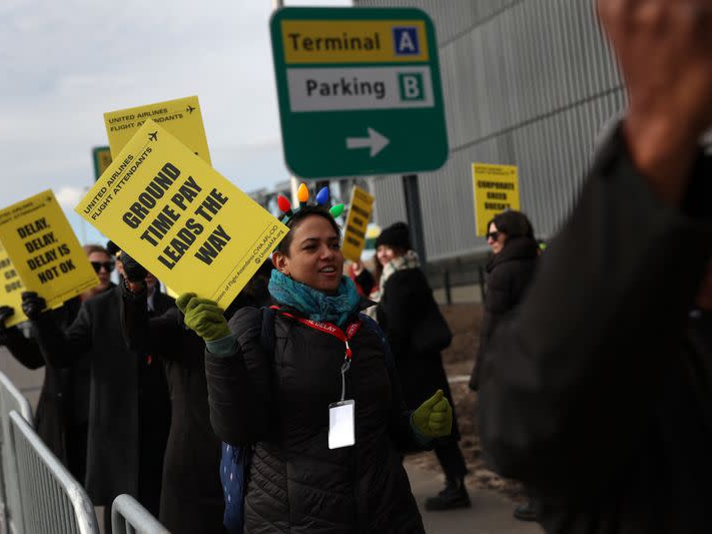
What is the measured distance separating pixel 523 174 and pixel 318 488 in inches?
863

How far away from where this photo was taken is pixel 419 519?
3.17 m

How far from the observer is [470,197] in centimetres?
2597

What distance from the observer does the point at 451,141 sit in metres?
27.4

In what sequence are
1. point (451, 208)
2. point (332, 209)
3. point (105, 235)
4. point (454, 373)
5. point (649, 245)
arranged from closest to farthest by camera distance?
point (649, 245), point (105, 235), point (332, 209), point (454, 373), point (451, 208)

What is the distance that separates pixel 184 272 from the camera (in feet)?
10.1

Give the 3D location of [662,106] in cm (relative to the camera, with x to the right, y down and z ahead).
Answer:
(29, -15, 90)

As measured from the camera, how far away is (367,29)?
5.65 m

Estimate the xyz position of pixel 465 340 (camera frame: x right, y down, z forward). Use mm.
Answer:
(2179, 1459, 19133)

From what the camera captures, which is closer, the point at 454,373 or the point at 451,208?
the point at 454,373

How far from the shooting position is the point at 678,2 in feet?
2.82

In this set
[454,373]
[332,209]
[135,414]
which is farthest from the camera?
[454,373]

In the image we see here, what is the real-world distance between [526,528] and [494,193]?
3.59 metres

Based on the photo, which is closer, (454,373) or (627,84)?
(627,84)

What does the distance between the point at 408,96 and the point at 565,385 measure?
481cm

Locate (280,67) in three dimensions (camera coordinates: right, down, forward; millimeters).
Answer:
(-434, -1151, 5541)

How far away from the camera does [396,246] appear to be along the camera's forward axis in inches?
261

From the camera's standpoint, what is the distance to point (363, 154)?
5543 millimetres

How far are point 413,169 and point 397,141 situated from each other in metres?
0.19

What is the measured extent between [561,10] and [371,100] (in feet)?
58.3

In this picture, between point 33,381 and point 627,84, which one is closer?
point 627,84

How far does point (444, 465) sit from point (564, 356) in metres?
5.68

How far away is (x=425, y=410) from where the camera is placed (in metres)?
3.26
